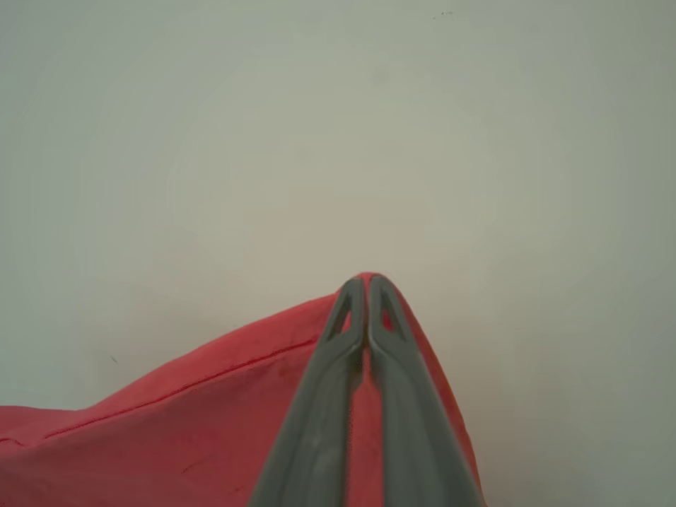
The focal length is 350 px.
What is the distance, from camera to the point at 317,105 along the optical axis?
0.291 m

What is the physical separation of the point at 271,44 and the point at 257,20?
0.070 feet

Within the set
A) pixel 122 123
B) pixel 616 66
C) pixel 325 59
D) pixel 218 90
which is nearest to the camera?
pixel 616 66

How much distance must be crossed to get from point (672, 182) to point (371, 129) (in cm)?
23.0

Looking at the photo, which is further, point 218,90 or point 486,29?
point 218,90

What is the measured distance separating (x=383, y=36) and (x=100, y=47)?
269mm

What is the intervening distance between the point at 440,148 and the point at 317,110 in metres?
0.104

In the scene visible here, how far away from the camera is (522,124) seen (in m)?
0.248

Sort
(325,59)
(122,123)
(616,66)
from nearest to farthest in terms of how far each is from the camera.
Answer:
(616,66) → (325,59) → (122,123)

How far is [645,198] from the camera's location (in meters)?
0.231

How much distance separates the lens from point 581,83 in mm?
227

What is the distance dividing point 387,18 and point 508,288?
23.7 centimetres

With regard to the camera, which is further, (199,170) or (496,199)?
(199,170)

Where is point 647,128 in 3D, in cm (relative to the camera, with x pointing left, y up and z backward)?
(-21.8, 9.0, -22.0)

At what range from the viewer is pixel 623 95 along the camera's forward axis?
0.221m

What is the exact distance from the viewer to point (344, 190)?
1.010 feet

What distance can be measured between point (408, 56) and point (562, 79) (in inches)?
4.39

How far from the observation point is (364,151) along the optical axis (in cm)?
29.1

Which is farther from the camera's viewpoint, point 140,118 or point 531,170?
point 140,118

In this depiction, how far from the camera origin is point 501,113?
0.823 feet

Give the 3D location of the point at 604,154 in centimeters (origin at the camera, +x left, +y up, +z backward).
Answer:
(-19.5, 7.4, -23.3)

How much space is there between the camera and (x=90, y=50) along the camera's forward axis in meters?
0.353

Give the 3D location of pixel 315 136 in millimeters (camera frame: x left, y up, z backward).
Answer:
(17, 97, -298)
